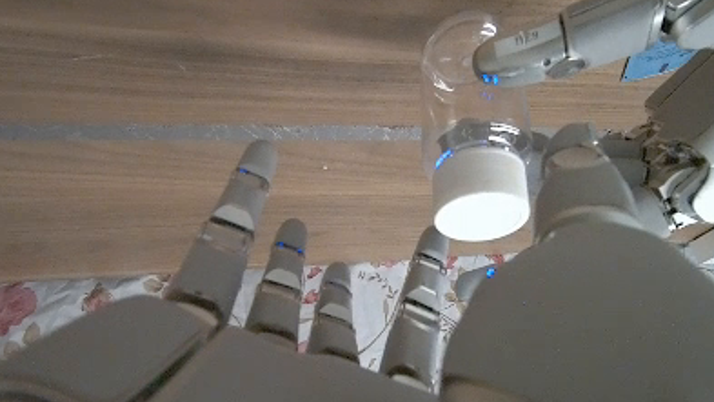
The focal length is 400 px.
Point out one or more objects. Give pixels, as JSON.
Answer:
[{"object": "medicine bottle", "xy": [460, 68]}]

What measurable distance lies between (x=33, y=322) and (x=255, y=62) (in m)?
0.437

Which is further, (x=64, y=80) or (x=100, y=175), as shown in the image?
(x=100, y=175)

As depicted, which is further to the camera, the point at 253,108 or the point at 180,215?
the point at 180,215

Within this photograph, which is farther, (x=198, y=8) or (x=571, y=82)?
(x=571, y=82)

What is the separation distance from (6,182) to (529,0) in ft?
1.482

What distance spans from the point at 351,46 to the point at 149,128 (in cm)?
17.6

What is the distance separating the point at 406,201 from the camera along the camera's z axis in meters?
0.490

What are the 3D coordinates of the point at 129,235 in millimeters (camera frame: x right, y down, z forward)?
(-254, 39, 468)

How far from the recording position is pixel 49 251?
469 millimetres

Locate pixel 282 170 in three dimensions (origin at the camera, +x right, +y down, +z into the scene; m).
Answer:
(-0.073, -0.026, 0.413)

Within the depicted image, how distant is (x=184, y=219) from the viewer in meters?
0.457

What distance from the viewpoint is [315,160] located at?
411 mm

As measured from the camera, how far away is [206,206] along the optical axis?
0.443 m

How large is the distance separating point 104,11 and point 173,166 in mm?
137

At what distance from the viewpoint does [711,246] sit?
0.718 m

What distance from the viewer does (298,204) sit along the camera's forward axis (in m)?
0.464

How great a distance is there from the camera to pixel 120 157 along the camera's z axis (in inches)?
14.66
